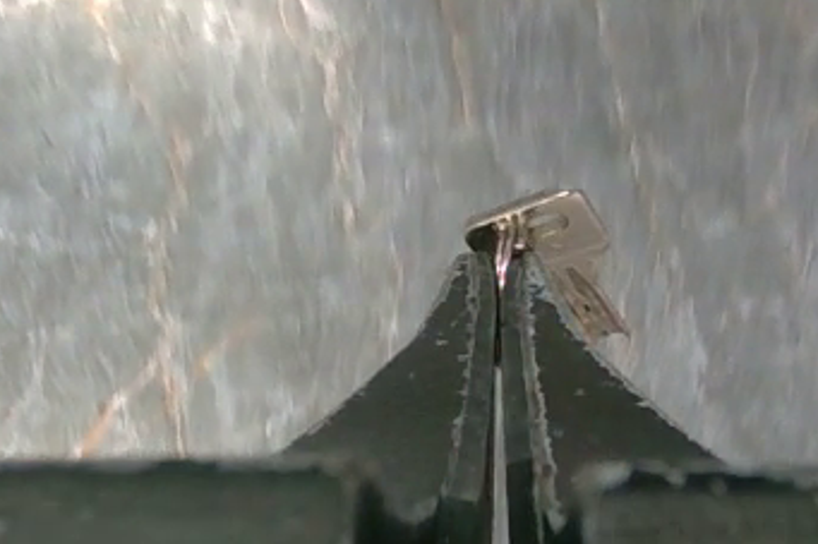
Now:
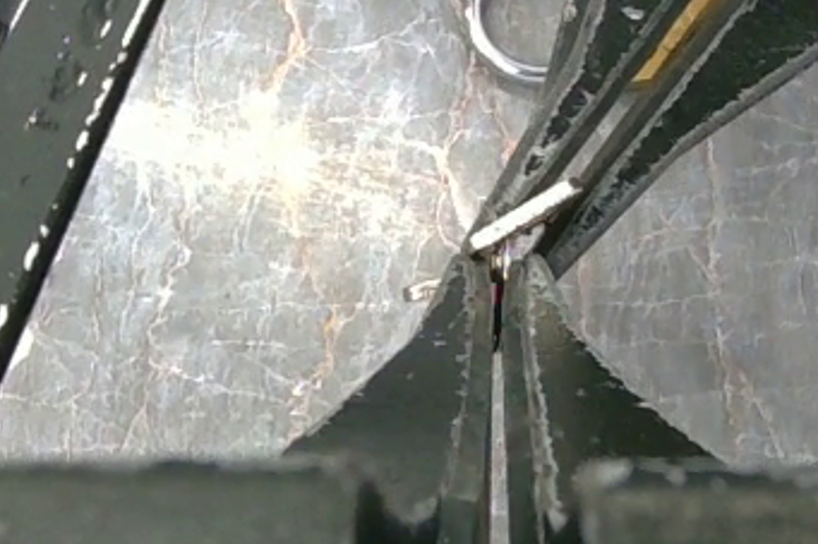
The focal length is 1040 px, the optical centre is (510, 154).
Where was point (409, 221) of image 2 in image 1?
[248, 24]
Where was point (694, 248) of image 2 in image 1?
[579, 6]
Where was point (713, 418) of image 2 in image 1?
[622, 194]
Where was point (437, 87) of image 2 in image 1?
out of view
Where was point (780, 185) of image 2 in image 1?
out of view
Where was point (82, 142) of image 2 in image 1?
out of view
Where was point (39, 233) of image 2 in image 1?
out of view
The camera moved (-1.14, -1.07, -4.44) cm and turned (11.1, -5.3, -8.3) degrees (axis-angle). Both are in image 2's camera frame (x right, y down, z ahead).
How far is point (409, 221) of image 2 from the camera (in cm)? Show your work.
Same point in image 1: (248, 24)
Lens distortion: small
Corrected for the turn = (248, 24) rotated by (-11.1, 5.3, 8.3) degrees = (356, 198)
Disparity in x = 356 - 409 = -53 px
Pixels from centre = 356 - 510 = -154 px
Depth = (focal length * move right - pixels from centre * move ahead) / disparity = (1040 * (-1.14) - (-154) * (-4.44)) / (-53) = (-1185.6 - 683.76) / (-53) = -1869.36 / (-53) = 35.3 cm
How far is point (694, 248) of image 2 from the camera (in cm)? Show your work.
Same point in image 1: (579, 6)
Lens distortion: small
Corrected for the turn = (579, 6) rotated by (-11.1, 5.3, 8.3) degrees = (682, 226)
Disparity in y = 226 - 248 = -22 px
Pixels from centre = 226 - 154 = 72 px
Depth = (focal length * move down - pixels from centre * move ahead) / disparity = (1040 * (-1.07) - 72 * (-4.44)) / (-22) = (-1112.8 - (-319.68)) / (-22) = -793.12 / (-22) = 36.1 cm
